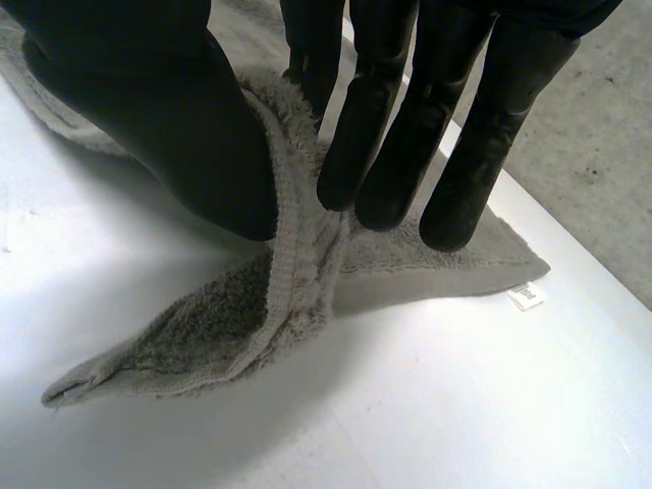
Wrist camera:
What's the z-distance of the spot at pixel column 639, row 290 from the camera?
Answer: approx. 52.4cm
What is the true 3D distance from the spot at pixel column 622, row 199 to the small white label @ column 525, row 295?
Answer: approx. 27.1cm
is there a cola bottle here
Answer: no
